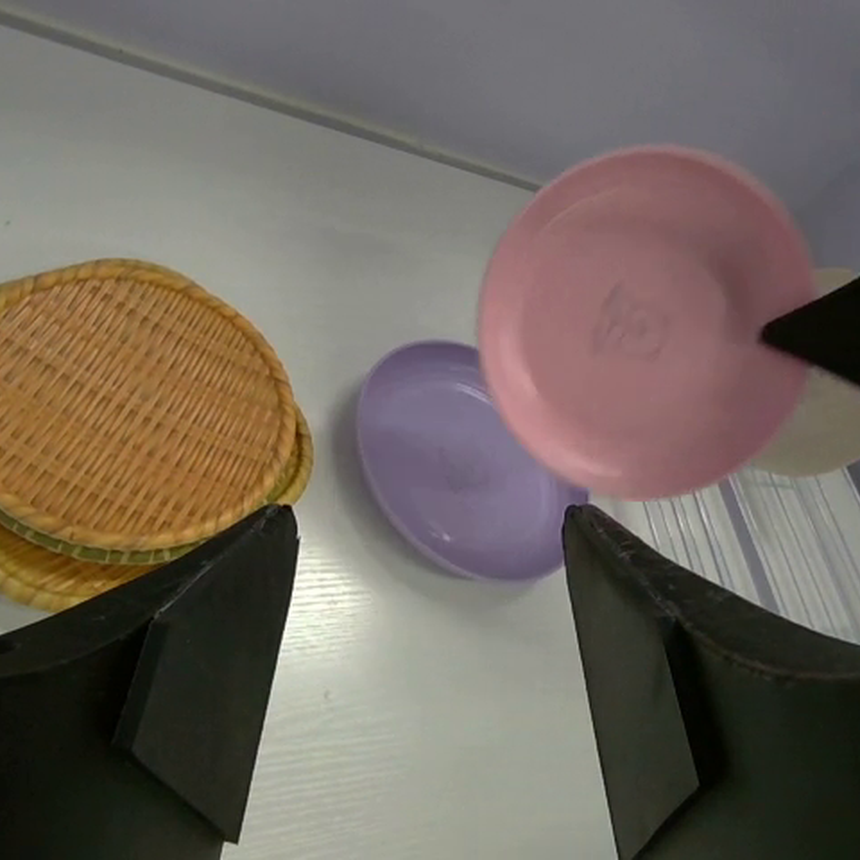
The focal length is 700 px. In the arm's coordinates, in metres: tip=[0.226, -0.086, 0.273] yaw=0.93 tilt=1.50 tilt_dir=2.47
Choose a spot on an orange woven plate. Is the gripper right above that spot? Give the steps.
Orange woven plate: pixel (117, 411)
Spot straight below the gripper: (186, 740)
Error right in the picture ≈ -0.074 m
Error up in the picture ≈ 0.159 m
Picture right, in the arm's axes = (cos(yaw), sin(yaw)) = (cos(0.93), sin(0.93)) = (0.598, 0.802)
Picture up, in the arm's axes = (-sin(yaw), cos(yaw)) = (-0.802, 0.598)
Move = error right × picture right + error up × picture up = -0.074 × (0.598, 0.802) + 0.159 × (-0.802, 0.598) = (-0.172, 0.036) m
Goal = tip + move = (0.226, -0.086) + (-0.172, 0.036) = (0.054, -0.050) m
Length of the move = √((-0.172)² + 0.036²) = 0.176 m
Lined up (within 0.02 m)? 0.176 ≥ 0.02, so no
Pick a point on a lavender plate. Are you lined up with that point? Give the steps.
Lavender plate: pixel (452, 479)
Spot straight below the gripper: (186, 740)
Error right in the picture ≈ 0.147 m
Error up in the picture ≈ 0.192 m
Picture right, in the arm's axes = (cos(yaw), sin(yaw)) = (cos(0.93), sin(0.93)) = (0.598, 0.802)
Picture up, in the arm's axes = (-sin(yaw), cos(yaw)) = (-0.802, 0.598)
Move = error right × picture right + error up × picture up = 0.147 × (0.598, 0.802) + 0.192 × (-0.802, 0.598) = (-0.066, 0.233) m
Goal = tip + move = (0.226, -0.086) + (-0.066, 0.233) = (0.160, 0.147) m
Length of the move = √((-0.066)² + 0.233²) = 0.242 m
Lined up (within 0.02 m)? 0.242 ≥ 0.02, so no
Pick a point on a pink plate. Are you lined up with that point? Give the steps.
Pink plate: pixel (635, 285)
Spot straight below the gripper: (186, 740)
Error right in the picture ≈ 0.174 m
Error up in the picture ≈ 0.238 m
Picture right, in the arm's axes = (cos(yaw), sin(yaw)) = (cos(0.93), sin(0.93)) = (0.598, 0.802)
Picture up, in the arm's axes = (-sin(yaw), cos(yaw)) = (-0.802, 0.598)
Move = error right × picture right + error up × picture up = 0.174 × (0.598, 0.802) + 0.238 × (-0.802, 0.598) = (-0.087, 0.282) m
Goal = tip + move = (0.226, -0.086) + (-0.087, 0.282) = (0.139, 0.196) m
Length of the move = √((-0.087)² + 0.282²) = 0.295 m
Lined up (within 0.02 m)? 0.295 ≥ 0.02, so no
